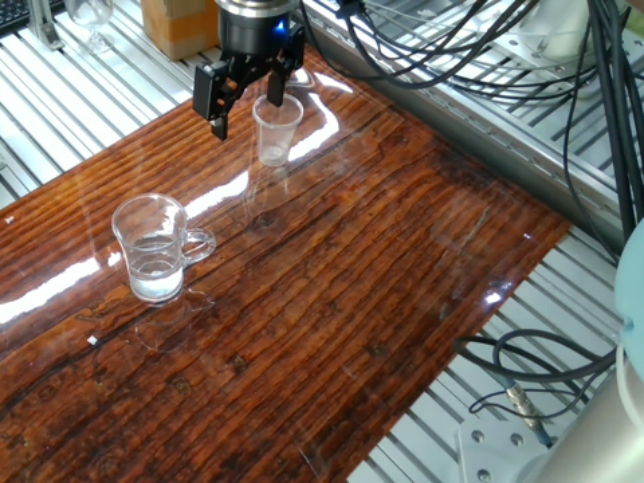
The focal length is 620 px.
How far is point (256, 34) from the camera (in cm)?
61.5
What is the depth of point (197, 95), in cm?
66.9
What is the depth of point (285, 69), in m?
0.705
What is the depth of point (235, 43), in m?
0.629
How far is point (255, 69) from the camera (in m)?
0.664
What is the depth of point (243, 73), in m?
0.664
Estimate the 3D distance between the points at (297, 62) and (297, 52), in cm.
1.4
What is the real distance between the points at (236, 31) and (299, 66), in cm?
13.5
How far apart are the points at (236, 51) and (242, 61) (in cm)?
2.0
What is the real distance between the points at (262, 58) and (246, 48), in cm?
4.8
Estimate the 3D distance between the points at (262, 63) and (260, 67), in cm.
0.5
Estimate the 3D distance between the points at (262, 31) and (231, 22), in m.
0.032
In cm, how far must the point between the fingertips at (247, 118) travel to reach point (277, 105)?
4.3
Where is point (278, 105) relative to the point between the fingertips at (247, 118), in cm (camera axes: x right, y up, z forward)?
3.8, 1.9, 1.2
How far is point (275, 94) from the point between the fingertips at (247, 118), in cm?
4.6
